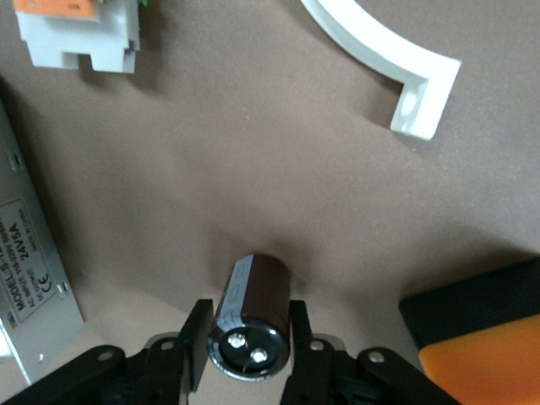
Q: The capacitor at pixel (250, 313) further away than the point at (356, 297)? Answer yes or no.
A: No
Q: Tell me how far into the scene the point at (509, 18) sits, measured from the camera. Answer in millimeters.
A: It's 118 mm away.
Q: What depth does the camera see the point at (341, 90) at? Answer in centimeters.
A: 12.9 cm or so.
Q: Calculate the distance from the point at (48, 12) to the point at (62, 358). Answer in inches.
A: Best guess: 6.7 in.
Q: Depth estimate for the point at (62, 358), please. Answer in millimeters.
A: 181 mm or so.
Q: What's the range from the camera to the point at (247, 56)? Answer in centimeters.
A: 12.8 cm or so.
